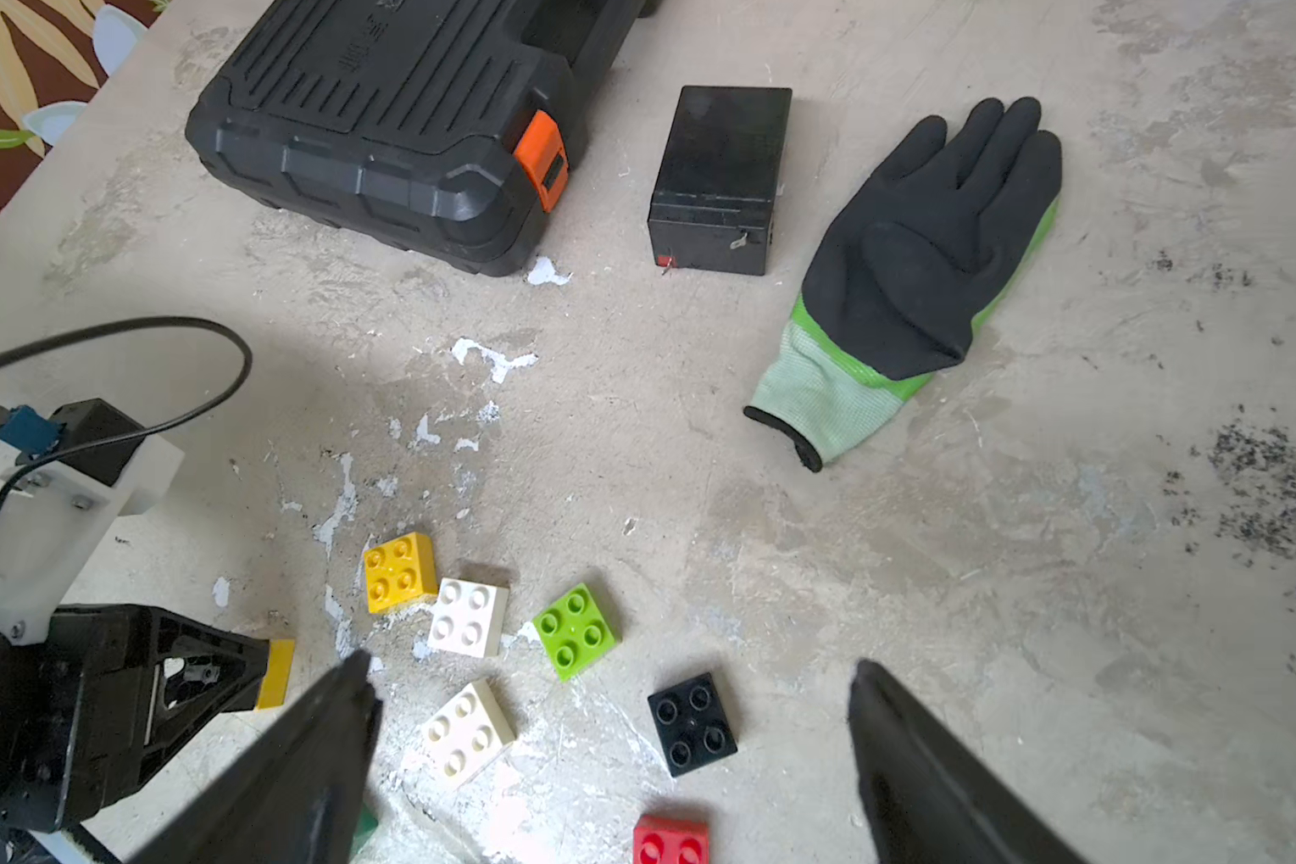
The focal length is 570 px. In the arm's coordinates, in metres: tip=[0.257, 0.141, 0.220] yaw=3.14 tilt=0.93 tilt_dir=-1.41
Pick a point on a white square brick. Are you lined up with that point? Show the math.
White square brick: pixel (466, 615)
Spot straight below the gripper: (688, 679)
Gap right in the picture ≈ -0.112 m
Gap up in the picture ≈ 0.027 m
Picture right, in the arm's axes = (cos(yaw), sin(yaw)) = (cos(3.14), sin(3.14)) = (-1.000, 0.002)
Picture up, in the arm's axes = (-sin(yaw), cos(yaw)) = (-0.002, -1.000)
Move = gap right * picture right + gap up * picture up = -0.112 * (-1.000, 0.002) + 0.027 * (-0.002, -1.000) = (0.112, -0.027) m
Goal = tip + move = (0.257, 0.141) + (0.112, -0.027) = (0.369, 0.114) m
Distance to move = sqrt(0.112^2 + (-0.027)^2) = 0.115 m
Lined up (within 0.02 m)? 0.115 >= 0.02, so no
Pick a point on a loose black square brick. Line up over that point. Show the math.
Loose black square brick: pixel (693, 722)
Spot straight below the gripper: (688, 679)
Gap right in the picture ≈ 0.002 m
Gap up in the picture ≈ -0.016 m
Picture right, in the arm's axes = (cos(yaw), sin(yaw)) = (cos(3.14), sin(3.14)) = (-1.000, 0.002)
Picture up, in the arm's axes = (-sin(yaw), cos(yaw)) = (-0.002, -1.000)
Move = gap right * picture right + gap up * picture up = 0.002 * (-1.000, 0.002) + (-0.016) * (-0.002, -1.000) = (-0.002, 0.016) m
Goal = tip + move = (0.257, 0.141) + (-0.002, 0.016) = (0.255, 0.157) m
Distance to move = sqrt((-0.002)^2 + 0.016^2) = 0.016 m
Lined up to begin with (within 0.02 m)? 0.016 < 0.02, so yes
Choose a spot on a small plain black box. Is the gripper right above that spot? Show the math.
Small plain black box: pixel (722, 181)
Spot straight below the gripper: (688, 679)
Gap right in the picture ≈ 0.037 m
Gap up in the picture ≈ 0.239 m
Picture right, in the arm's axes = (cos(yaw), sin(yaw)) = (cos(3.14), sin(3.14)) = (-1.000, 0.002)
Picture up, in the arm's axes = (-sin(yaw), cos(yaw)) = (-0.002, -1.000)
Move = gap right * picture right + gap up * picture up = 0.037 * (-1.000, 0.002) + 0.239 * (-0.002, -1.000) = (-0.037, -0.239) m
Goal = tip + move = (0.257, 0.141) + (-0.037, -0.239) = (0.220, -0.098) m
Distance to move = sqrt((-0.037)^2 + (-0.239)^2) = 0.242 m
Lined up (within 0.02 m)? 0.242 >= 0.02, so no
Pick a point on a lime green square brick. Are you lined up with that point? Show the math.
Lime green square brick: pixel (576, 630)
Spot straight below the gripper: (688, 679)
Gap right in the picture ≈ -0.053 m
Gap up in the picture ≈ 0.020 m
Picture right, in the arm's axes = (cos(yaw), sin(yaw)) = (cos(3.14), sin(3.14)) = (-1.000, 0.002)
Picture up, in the arm's axes = (-sin(yaw), cos(yaw)) = (-0.002, -1.000)
Move = gap right * picture right + gap up * picture up = -0.053 * (-1.000, 0.002) + 0.020 * (-0.002, -1.000) = (0.053, -0.020) m
Goal = tip + move = (0.257, 0.141) + (0.053, -0.020) = (0.310, 0.121) m
Distance to move = sqrt(0.053^2 + (-0.020)^2) = 0.057 m
Lined up (within 0.02 m)? 0.057 >= 0.02, so no
